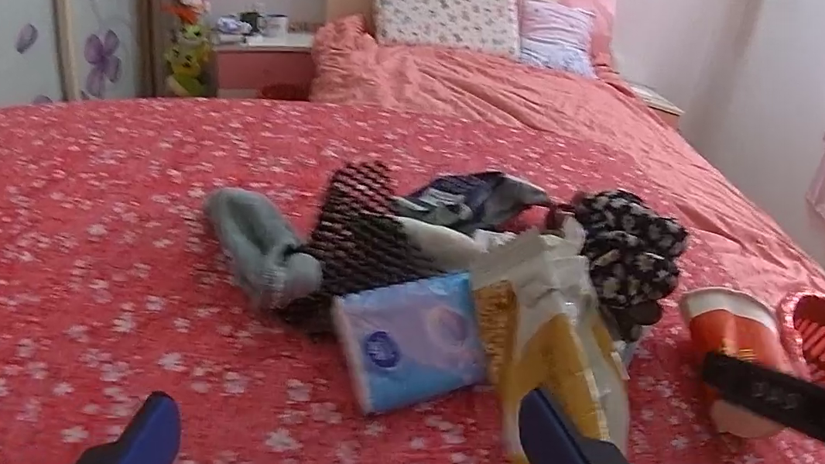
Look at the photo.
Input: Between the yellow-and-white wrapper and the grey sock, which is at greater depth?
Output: The grey sock
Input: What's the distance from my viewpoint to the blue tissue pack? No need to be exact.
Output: 190 millimetres
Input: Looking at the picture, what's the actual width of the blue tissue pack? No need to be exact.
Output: 57 millimetres
